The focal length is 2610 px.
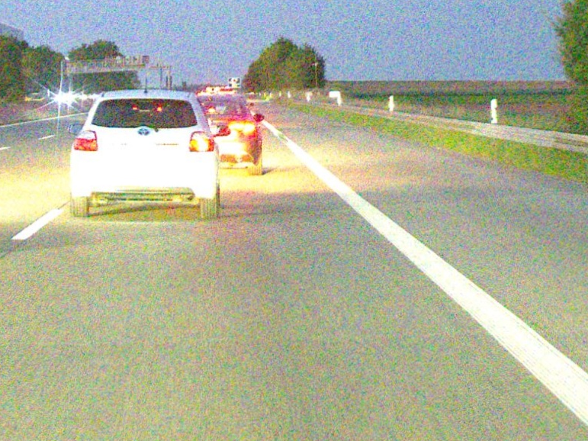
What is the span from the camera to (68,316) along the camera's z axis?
17655mm

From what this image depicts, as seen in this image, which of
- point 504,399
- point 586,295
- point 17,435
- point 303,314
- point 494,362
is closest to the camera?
point 17,435

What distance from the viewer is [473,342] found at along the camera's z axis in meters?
15.9

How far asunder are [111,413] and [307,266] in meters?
10.4

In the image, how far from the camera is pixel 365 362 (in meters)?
14.8

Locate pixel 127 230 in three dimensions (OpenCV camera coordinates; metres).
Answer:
(-1.80, 0.11, 28.27)

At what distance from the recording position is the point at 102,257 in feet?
79.1

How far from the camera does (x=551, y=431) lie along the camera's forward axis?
11.8m

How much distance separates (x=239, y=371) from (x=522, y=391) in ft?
5.58

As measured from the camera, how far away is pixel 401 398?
13.1 meters

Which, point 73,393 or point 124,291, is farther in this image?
point 124,291

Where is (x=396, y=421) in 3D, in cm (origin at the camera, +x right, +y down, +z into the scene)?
(48, 93, 1224)

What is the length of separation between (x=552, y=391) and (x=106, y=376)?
2404mm

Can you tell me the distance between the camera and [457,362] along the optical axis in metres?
14.8

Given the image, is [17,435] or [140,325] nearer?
[17,435]

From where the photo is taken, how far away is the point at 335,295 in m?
19.3

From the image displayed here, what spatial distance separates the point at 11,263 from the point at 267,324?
19.9 ft

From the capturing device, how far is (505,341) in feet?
52.7

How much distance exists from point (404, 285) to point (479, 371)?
6.03 m

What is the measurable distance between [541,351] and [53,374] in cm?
309

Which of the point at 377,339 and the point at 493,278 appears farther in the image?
the point at 493,278

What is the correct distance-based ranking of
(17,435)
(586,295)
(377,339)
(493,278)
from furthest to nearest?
(493,278), (586,295), (377,339), (17,435)

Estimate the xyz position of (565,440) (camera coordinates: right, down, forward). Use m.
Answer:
(1.20, 0.96, 11.60)
